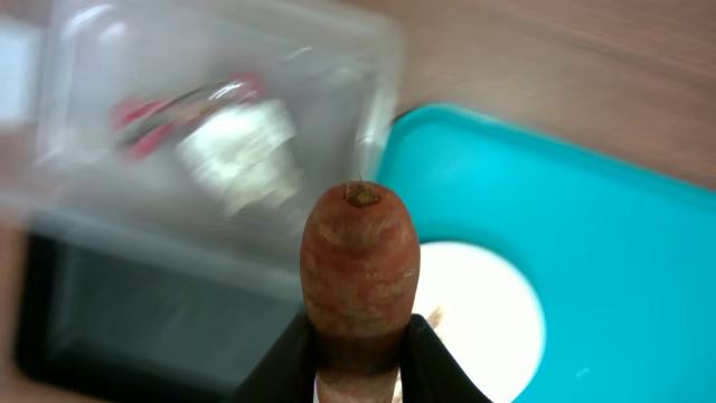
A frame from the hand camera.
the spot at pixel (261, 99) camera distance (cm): 33
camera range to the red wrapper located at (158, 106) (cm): 33
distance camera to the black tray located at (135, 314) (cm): 37
